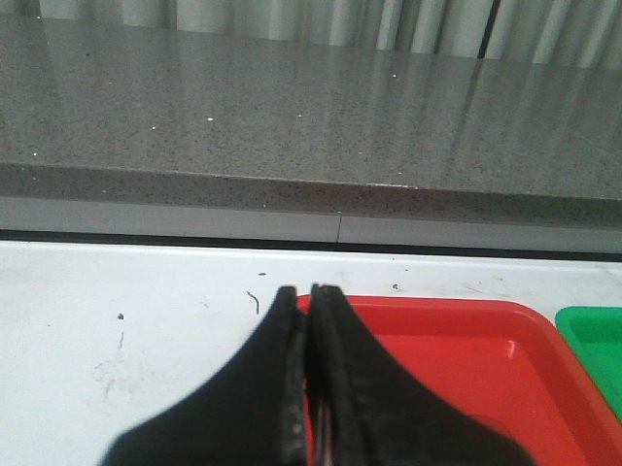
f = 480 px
Please determine whether pixel (56, 289) is closer to the camera than pixel (243, 149).
Options: Yes | No
Answer: Yes
Depth estimate for pixel (517, 416), please.
Options: 634 mm | 395 mm | 1017 mm
Answer: 395 mm
How much is the distance from pixel (236, 205) to pixel (328, 201)?
Options: 63 mm | 102 mm
Answer: 102 mm
Kindly provide the distance between pixel (426, 274) and pixel (56, 289).
Options: 209 mm | 728 mm | 390 mm
Answer: 390 mm
Say how far pixel (243, 149) is from pixel (51, 211).
Options: 218 mm | 137 mm | 558 mm | 349 mm
Answer: 218 mm
the depth at pixel (426, 274)?
Options: 870 mm | 549 mm
Answer: 549 mm
1100 mm: is pixel (328, 201) farther than that from the camera?
Options: No | Yes
Answer: No
